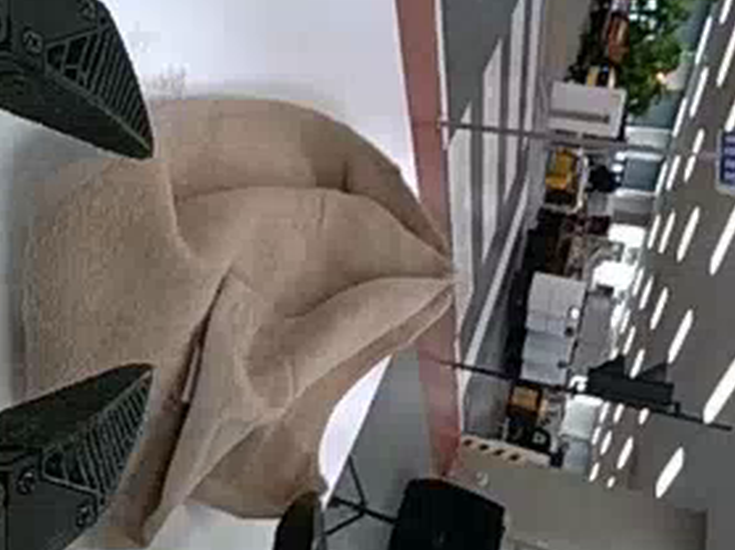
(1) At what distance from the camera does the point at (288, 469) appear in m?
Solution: It's about 0.41 m away.
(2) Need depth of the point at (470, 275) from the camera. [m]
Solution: The point at (470, 275) sits about 5.48 m away.
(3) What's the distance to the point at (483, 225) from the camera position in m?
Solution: 5.51 m.
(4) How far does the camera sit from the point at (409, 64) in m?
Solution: Depth: 3.22 m.
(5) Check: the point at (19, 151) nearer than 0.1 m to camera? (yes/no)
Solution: No.
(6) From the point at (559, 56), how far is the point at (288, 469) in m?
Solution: Estimated: 8.48 m.
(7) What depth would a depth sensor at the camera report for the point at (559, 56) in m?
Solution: Approximately 7.80 m.
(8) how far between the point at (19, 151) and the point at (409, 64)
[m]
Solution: I get 3.23 m.
